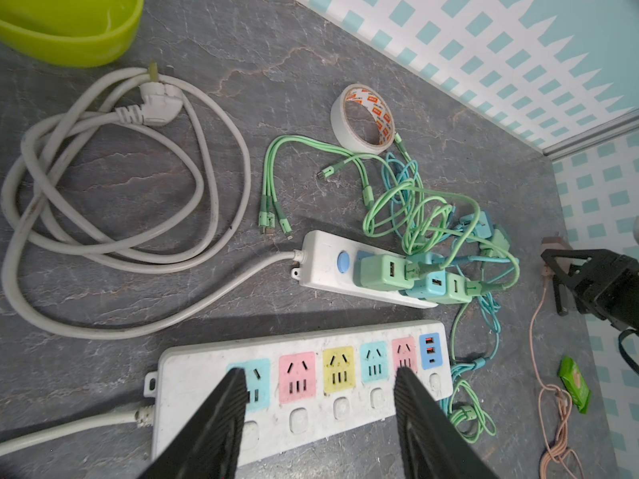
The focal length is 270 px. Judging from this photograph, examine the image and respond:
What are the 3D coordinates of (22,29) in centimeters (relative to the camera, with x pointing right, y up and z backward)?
(-17.7, 11.7, -15.4)

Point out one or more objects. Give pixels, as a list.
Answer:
- coiled white cord [117,207]

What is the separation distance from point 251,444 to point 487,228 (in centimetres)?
41.9

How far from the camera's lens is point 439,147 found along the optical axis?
452 millimetres

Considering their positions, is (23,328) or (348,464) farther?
(348,464)

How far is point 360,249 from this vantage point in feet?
0.944

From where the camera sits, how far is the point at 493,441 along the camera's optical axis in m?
0.375

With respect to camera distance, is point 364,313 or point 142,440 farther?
point 364,313

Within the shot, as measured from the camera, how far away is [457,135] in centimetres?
48.7

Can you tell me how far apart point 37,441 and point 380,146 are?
38.5 cm

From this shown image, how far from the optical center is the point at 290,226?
11.18 inches

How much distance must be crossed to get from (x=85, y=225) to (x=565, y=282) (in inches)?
22.42

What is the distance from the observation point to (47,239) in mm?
181

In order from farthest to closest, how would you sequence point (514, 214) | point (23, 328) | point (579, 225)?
point (579, 225) → point (514, 214) → point (23, 328)

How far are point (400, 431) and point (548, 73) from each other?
696 millimetres

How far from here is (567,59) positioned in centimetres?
48.6

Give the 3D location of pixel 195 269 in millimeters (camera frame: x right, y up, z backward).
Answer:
(-107, -24, -230)

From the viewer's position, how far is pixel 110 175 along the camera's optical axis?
21.2 cm
